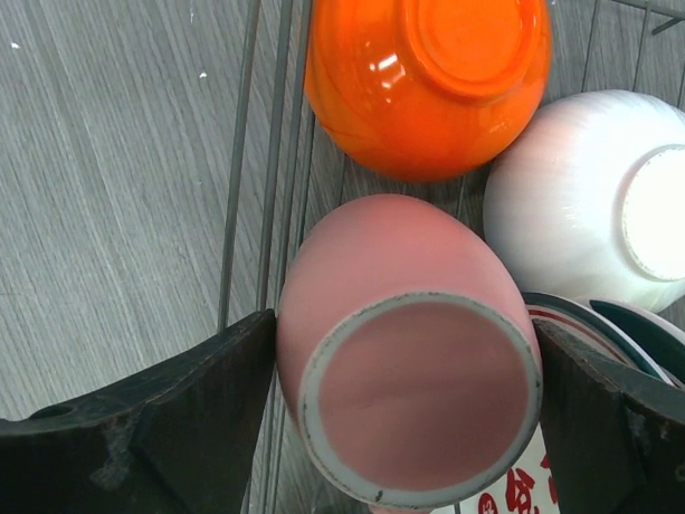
- Looking at this photo, what's the depth of the pink mug at (408, 346), in centimeters?
= 10.9
- Sideways move to line up with the pink mug at (408, 346), please. Answer in centimeters. Count left as positive.
= -0.3
